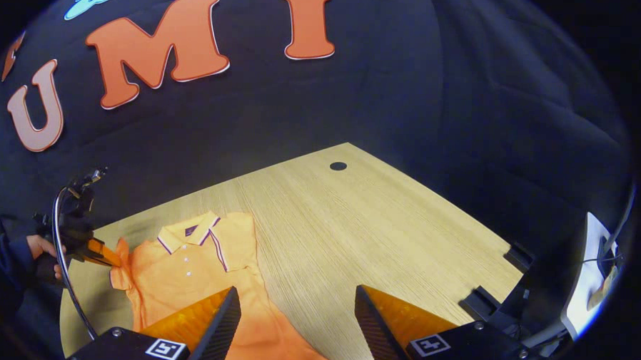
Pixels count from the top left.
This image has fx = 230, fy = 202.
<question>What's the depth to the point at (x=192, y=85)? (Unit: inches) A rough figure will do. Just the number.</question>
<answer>17</answer>
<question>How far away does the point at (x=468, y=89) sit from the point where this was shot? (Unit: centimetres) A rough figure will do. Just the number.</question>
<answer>55</answer>
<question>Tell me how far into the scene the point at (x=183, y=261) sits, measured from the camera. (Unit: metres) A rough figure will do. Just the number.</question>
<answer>0.38</answer>
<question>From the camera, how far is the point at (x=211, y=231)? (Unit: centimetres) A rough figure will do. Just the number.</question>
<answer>46</answer>
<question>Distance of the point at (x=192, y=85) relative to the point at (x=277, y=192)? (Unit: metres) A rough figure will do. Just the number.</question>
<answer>0.39</answer>
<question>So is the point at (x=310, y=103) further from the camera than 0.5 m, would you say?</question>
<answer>yes</answer>
